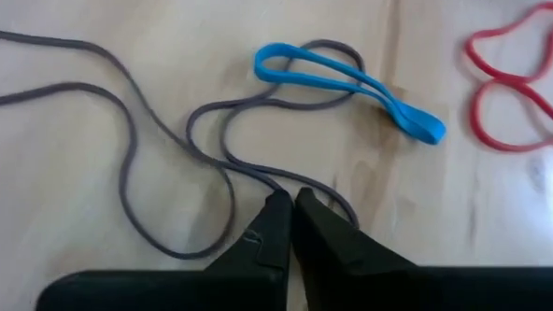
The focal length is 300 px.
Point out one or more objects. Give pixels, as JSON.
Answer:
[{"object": "blue band", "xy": [346, 78]}, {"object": "red band", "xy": [503, 92]}, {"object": "long grey rubber band", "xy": [131, 149]}]

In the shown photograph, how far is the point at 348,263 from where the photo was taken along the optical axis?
0.200ft

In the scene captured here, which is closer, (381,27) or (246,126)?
(246,126)

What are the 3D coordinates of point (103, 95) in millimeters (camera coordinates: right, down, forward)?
(-64, -22, 110)

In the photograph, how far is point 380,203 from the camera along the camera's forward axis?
109 mm

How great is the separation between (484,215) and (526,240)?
1.7 cm

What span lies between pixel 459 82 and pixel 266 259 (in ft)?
0.406

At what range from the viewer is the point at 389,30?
14.1cm

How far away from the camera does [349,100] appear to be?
12.2 centimetres

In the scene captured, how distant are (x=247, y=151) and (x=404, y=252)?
65 millimetres

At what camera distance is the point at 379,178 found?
0.111 meters

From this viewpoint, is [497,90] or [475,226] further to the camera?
[497,90]

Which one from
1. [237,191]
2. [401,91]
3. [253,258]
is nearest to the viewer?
[253,258]

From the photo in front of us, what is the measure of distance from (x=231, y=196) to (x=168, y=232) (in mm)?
23

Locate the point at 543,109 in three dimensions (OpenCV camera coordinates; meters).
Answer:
(0.118, -0.020, 0.136)

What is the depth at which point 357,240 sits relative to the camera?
0.071 meters

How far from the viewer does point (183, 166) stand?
0.338 feet

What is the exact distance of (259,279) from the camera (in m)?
0.034
